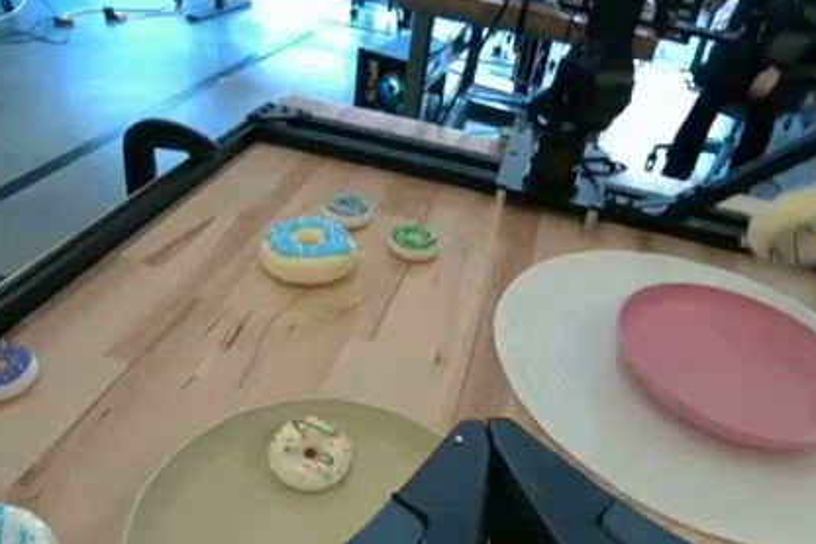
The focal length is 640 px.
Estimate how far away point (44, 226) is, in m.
2.08
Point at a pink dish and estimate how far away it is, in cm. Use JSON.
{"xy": [730, 362], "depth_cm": 53.2}
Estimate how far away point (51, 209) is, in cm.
216.4
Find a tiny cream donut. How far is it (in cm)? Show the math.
Pixel: (312, 454)
Edges: (269, 453), (350, 453)
Apparent size = 350 - 269 = 81 px
Physical size ≈ 4.7 cm
Distance from the camera = focal length · physical size / apparent size = 640 · 4.7 / 81 = 37.1 cm
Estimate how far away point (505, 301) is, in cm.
57.1
